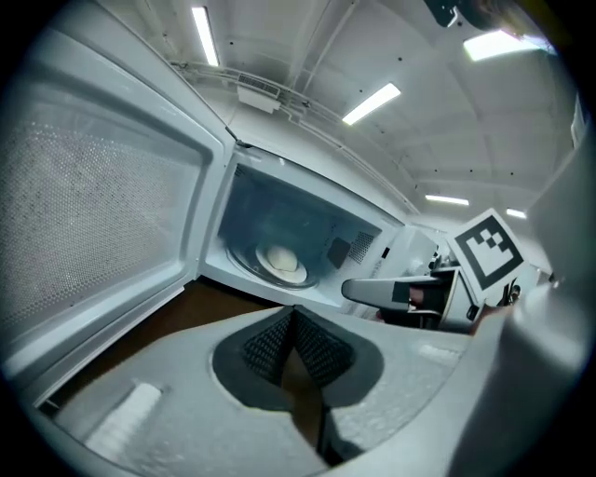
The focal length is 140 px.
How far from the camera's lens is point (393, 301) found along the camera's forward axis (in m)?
0.115

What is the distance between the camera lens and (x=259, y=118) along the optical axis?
269.1cm

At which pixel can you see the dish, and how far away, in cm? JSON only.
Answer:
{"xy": [282, 261], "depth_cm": 30.1}

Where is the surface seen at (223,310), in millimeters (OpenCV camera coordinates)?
(-120, 121, 200)

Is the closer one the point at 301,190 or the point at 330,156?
the point at 301,190

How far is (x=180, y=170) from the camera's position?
116 millimetres

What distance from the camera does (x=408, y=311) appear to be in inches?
4.00

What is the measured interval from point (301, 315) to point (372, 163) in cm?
425.7

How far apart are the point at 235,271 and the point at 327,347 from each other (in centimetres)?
21.7

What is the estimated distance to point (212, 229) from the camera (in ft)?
0.689

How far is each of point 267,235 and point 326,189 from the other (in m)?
0.325

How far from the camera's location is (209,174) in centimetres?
15.1

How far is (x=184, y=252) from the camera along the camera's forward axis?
166mm

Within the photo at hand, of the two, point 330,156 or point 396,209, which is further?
point 396,209

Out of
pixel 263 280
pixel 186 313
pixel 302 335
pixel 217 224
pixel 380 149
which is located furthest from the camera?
pixel 380 149

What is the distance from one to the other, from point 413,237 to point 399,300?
0.173 meters

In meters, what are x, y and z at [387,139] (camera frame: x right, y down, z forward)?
(2.381, -2.550, 2.841)

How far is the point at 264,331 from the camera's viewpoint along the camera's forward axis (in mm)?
72
